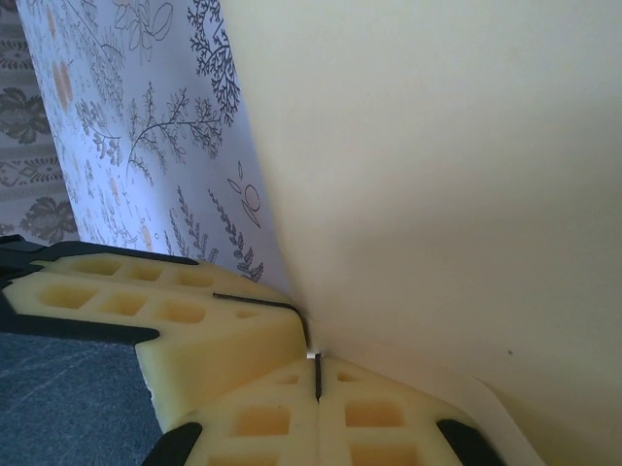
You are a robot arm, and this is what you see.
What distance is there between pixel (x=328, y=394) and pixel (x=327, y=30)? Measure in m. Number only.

0.066

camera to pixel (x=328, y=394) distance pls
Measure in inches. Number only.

2.8

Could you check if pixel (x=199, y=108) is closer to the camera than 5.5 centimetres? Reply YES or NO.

NO

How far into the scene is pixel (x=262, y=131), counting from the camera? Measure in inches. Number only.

3.6

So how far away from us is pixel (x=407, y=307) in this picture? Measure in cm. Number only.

6.9

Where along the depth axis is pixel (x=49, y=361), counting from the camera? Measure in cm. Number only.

6.3

